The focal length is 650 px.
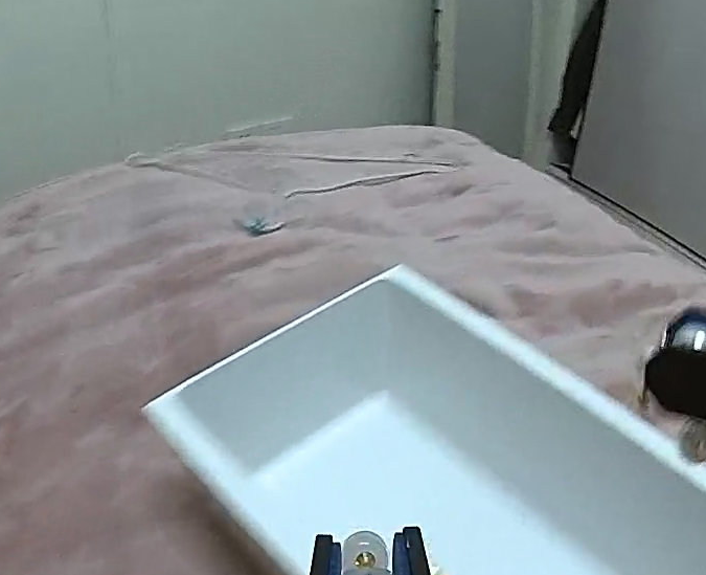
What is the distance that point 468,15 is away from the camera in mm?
1564

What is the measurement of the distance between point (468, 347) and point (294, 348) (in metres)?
0.10

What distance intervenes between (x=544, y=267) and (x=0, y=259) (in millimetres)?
525

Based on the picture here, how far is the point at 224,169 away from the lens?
2.356 ft

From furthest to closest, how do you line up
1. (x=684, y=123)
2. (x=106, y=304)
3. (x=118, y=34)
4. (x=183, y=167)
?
1. (x=684, y=123)
2. (x=118, y=34)
3. (x=183, y=167)
4. (x=106, y=304)

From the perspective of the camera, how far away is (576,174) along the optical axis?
6.446ft

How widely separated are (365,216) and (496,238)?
132 mm

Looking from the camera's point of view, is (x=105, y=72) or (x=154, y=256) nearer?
(x=154, y=256)

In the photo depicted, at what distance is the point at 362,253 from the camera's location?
58.1 cm

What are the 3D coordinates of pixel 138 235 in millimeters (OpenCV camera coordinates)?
(-205, -54, 593)

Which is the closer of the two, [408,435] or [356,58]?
[408,435]

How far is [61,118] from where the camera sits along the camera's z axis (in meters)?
1.12

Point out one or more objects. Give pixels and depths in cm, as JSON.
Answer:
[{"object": "white box", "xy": [607, 412], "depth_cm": 30.8}]

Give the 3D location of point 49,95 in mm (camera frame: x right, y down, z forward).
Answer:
(-567, -382, 1087)

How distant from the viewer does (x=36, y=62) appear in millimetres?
1036

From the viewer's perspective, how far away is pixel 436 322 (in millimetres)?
383

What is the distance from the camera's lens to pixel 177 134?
1312 millimetres

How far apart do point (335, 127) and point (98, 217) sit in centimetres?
99.9
